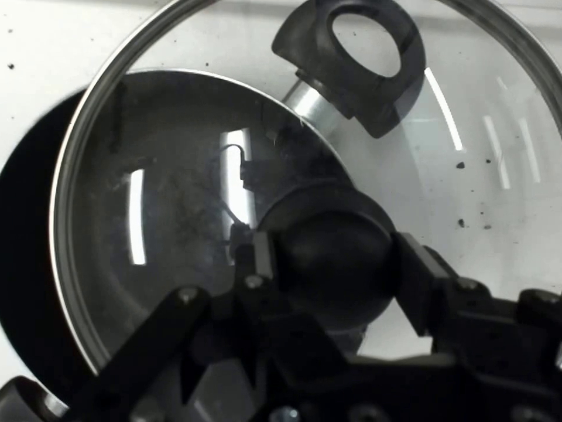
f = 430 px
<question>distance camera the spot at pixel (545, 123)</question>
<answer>34.1 cm.</answer>
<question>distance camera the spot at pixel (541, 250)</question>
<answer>36.3 cm.</answer>
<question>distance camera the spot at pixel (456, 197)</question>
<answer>35.6 cm.</answer>
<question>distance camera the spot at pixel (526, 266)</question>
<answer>36.6 cm.</answer>
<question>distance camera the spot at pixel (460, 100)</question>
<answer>33.9 cm.</answer>
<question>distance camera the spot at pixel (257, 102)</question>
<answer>20.3 cm.</answer>
